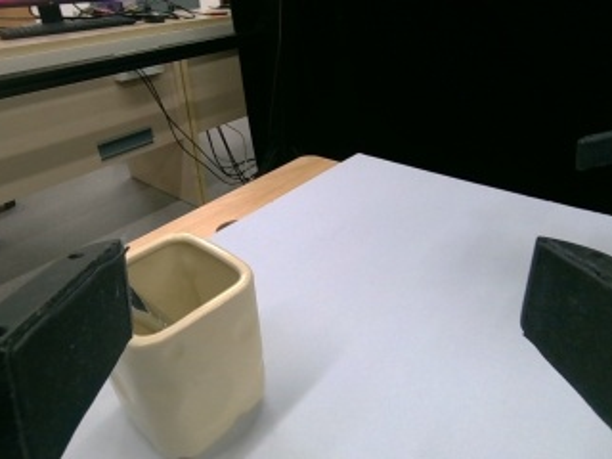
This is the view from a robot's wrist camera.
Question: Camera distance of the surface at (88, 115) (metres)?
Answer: The surface at (88, 115) sits about 1.298 m away.

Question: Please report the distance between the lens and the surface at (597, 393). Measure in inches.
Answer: 3.0 in, roughly.

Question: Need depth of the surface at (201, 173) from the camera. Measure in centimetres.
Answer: The surface at (201, 173) sits about 172.7 cm away.

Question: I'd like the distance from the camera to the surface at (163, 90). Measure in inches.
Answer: The camera is 57.7 in from the surface at (163, 90).

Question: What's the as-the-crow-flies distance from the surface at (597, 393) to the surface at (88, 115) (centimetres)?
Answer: The distance is about 149.2 cm.

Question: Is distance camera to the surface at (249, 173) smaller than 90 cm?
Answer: no

